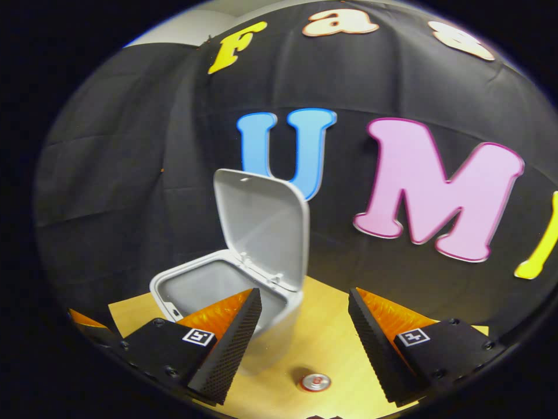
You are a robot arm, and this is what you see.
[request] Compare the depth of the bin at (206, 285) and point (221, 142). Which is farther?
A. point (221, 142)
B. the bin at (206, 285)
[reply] A.
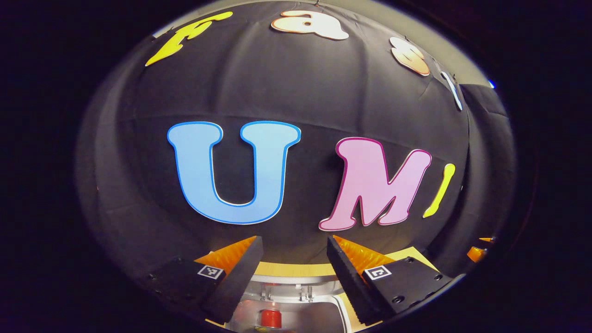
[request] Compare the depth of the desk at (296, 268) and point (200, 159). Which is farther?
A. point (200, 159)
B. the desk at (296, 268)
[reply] B.
